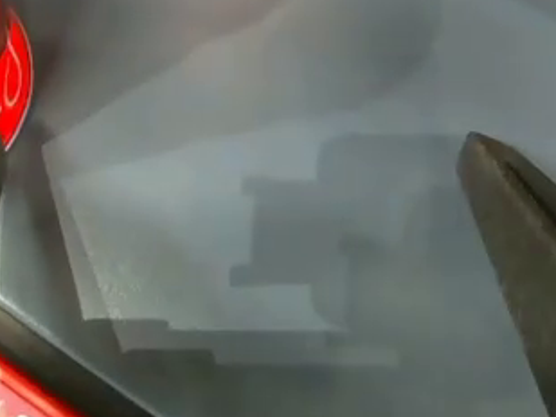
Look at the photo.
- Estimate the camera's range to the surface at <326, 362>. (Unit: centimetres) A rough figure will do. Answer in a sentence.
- The picture puts the surface at <326, 362> at a depth of 13 cm.
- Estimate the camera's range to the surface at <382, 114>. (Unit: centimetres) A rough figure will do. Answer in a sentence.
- The picture puts the surface at <382, 114> at a depth of 15 cm.
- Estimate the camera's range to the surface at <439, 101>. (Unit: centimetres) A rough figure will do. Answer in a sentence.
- The picture puts the surface at <439, 101> at a depth of 15 cm.
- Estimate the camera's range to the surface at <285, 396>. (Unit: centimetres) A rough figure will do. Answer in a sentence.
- The picture puts the surface at <285, 396> at a depth of 12 cm.
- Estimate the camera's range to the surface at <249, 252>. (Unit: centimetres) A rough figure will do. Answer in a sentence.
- The picture puts the surface at <249, 252> at a depth of 13 cm.
